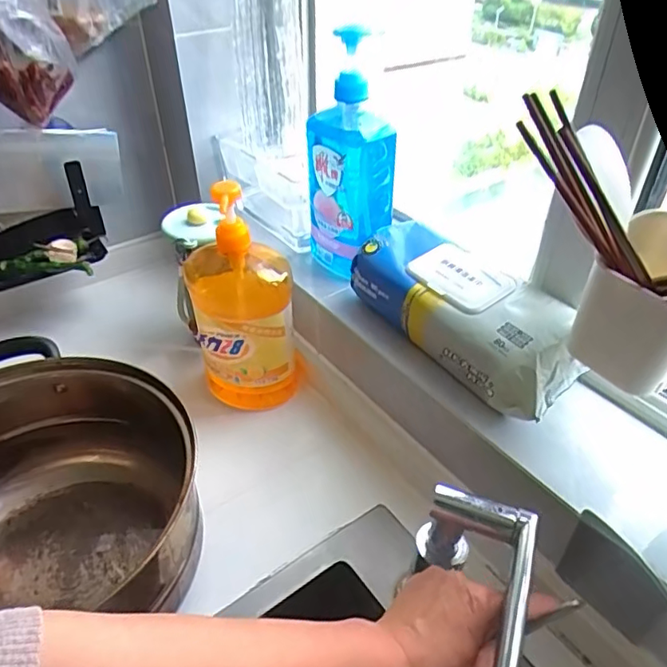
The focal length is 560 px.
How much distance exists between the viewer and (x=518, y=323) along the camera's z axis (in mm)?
504

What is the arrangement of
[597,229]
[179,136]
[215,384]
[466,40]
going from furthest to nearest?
1. [466,40]
2. [179,136]
3. [215,384]
4. [597,229]

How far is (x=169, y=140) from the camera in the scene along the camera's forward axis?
1.09m

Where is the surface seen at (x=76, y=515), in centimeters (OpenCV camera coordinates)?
(-26.4, 18.6, 57.6)

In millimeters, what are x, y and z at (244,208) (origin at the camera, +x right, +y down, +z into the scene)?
(-132, -185, 834)

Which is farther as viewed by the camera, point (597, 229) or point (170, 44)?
point (170, 44)

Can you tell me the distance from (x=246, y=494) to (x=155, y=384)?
0.17 m

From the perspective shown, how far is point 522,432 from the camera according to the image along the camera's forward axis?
49.3cm

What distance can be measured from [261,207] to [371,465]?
0.41 meters

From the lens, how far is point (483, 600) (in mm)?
373

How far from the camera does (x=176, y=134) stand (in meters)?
1.06

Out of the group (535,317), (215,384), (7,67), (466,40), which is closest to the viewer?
(535,317)

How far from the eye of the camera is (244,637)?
29.4 cm

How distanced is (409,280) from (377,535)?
0.848 ft

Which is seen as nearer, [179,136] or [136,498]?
[136,498]

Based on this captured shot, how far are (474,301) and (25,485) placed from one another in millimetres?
484

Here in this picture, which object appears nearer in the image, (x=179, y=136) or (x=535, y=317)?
(x=535, y=317)

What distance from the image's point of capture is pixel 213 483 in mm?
612

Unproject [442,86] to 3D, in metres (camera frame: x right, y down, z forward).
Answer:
(0.280, -0.634, 1.444)

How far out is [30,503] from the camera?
578 millimetres

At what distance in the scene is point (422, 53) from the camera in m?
1.28

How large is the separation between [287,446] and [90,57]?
580 mm

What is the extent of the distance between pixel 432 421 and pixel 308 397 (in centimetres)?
16.1
